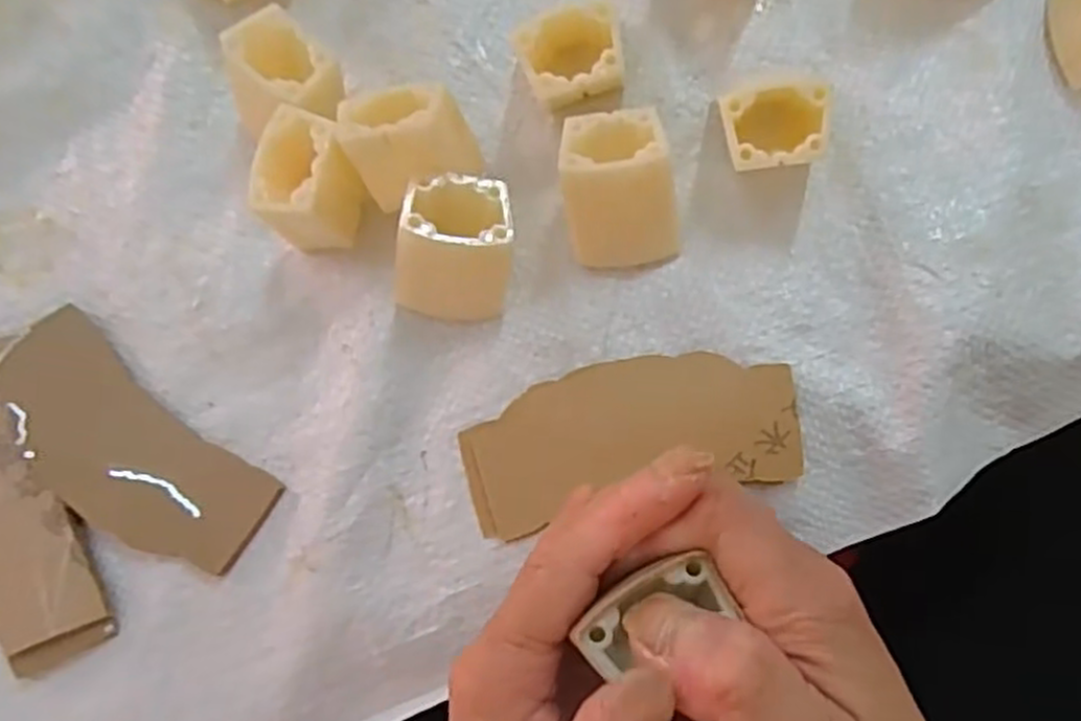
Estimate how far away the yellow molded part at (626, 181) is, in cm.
27.5
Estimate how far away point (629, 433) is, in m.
0.281
